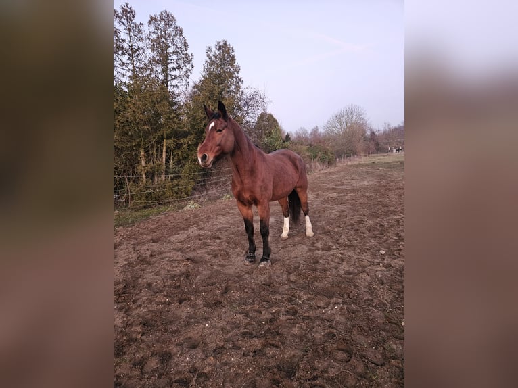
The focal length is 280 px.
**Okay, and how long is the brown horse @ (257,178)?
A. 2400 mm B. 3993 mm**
A. 2400 mm

